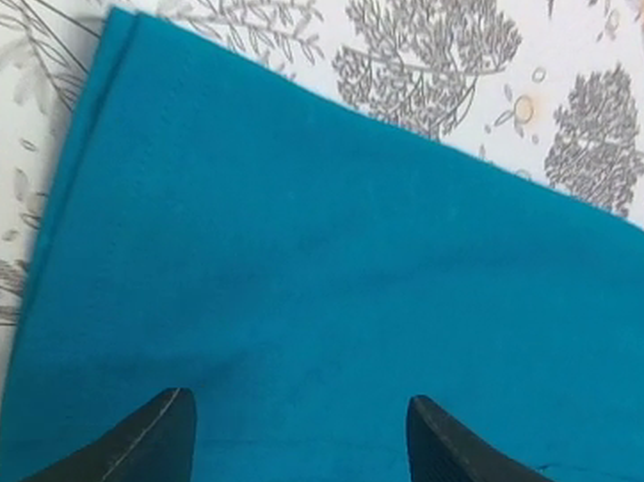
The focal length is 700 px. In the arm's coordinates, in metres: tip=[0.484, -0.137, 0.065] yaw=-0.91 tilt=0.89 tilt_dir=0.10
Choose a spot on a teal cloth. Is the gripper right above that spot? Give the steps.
Teal cloth: pixel (265, 249)
Going straight down, the gripper lands at: (200, 366)
Gap right in the image ≈ 0.018 m
Gap up in the image ≈ 0.031 m
Image right, in the arm's axes = (cos(yaw), sin(yaw)) = (cos(-0.91), sin(-0.91)) = (0.614, -0.790)
Image up, in the arm's axes = (-sin(yaw), cos(yaw)) = (0.790, 0.614)
Move = gap right × image right + gap up × image up = 0.018 × (0.614, -0.790) + 0.031 × (0.790, 0.614) = (0.036, 0.005) m
Target = tip + move = (0.484, -0.137) + (0.036, 0.005) = (0.520, -0.132) m
Distance to move = √(0.036² + 0.005²) = 0.036 m
Lined up (within 0.02 m)? 0.036 ≥ 0.02, so no
